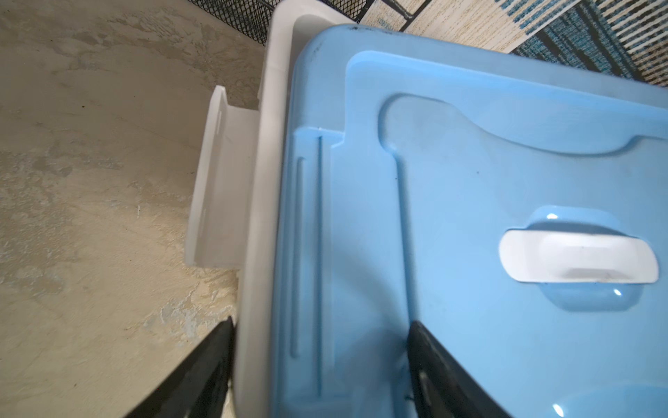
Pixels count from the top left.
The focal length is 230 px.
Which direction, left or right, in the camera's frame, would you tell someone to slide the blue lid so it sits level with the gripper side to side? Left.
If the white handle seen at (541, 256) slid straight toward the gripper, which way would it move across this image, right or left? Left.
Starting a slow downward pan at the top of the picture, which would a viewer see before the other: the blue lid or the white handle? The blue lid.
